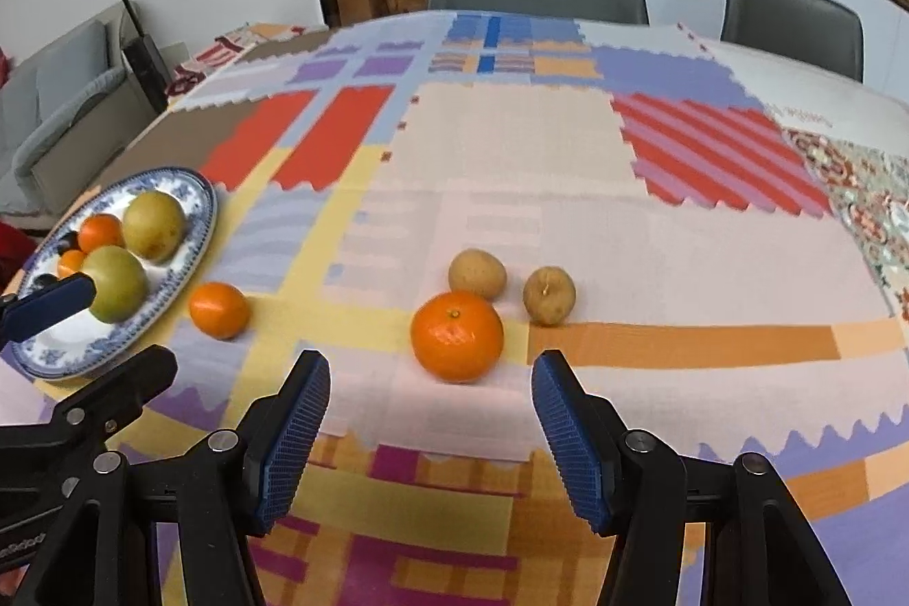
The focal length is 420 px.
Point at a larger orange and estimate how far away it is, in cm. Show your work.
Pixel: (457, 337)
Edges: (431, 299), (483, 376)
Span in pixels = sqrt((483 - 431)**2 + (376 - 299)**2) = 93 px
Actual span ~ 3.9 cm
Distance = focal length * actual span / span in pixels = 420 * 3.9 / 93 = 17.6 cm
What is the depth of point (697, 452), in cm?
14.2
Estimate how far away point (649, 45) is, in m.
0.480
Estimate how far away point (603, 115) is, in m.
0.339
